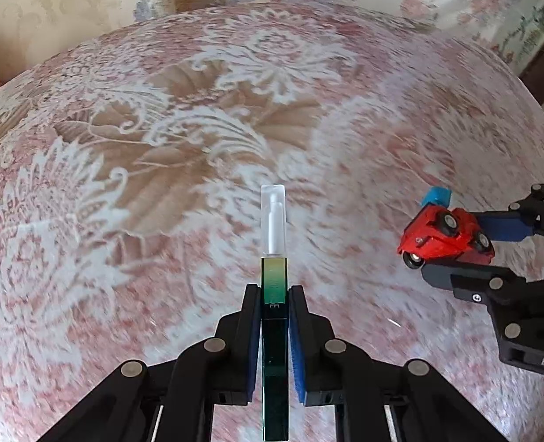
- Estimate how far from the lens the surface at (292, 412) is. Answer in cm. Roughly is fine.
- approx. 13 centimetres
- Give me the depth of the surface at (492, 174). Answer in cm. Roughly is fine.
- approx. 21 centimetres
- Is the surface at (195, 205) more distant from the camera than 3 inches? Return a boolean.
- true
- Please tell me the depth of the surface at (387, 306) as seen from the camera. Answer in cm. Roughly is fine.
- approx. 15 centimetres
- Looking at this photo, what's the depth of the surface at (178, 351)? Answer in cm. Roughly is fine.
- approx. 13 centimetres
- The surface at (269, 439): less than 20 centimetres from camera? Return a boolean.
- true
